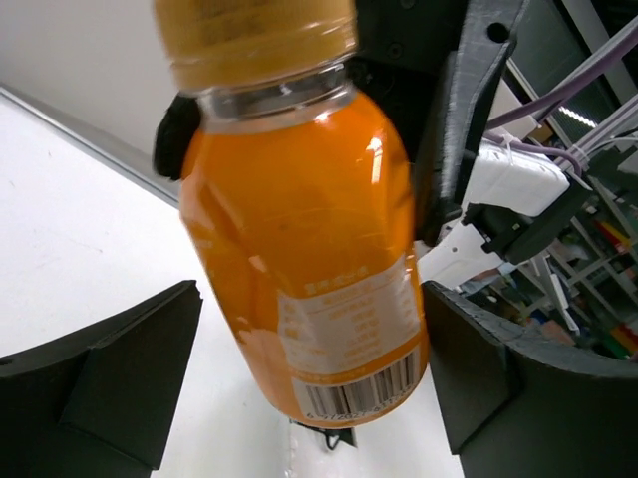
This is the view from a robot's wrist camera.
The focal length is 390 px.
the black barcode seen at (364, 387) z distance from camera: 105 millimeters.
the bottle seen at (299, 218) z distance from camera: 84 millimeters.
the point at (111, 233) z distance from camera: 522 millimeters.
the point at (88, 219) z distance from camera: 510 millimeters.
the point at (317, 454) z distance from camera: 517 millimeters.
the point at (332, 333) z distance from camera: 97 millimeters.
